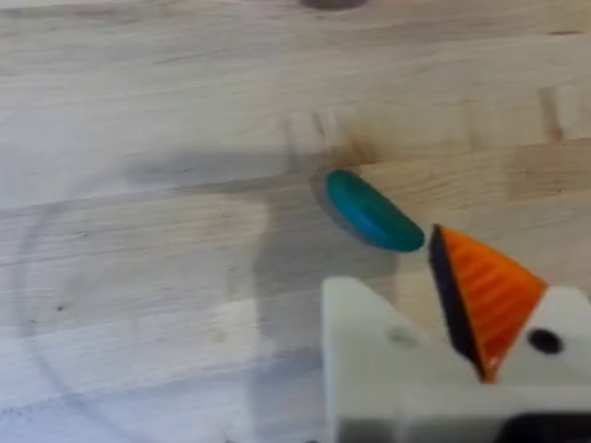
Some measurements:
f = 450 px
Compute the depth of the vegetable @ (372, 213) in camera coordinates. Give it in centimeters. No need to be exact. About 33 centimeters.
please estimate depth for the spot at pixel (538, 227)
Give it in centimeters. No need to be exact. About 38 centimeters.
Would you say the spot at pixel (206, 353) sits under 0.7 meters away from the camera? Yes.
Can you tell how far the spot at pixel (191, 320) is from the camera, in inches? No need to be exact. About 14 inches.
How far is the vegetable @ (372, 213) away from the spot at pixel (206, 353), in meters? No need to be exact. About 0.17 meters.
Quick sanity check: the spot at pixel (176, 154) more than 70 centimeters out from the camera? No.
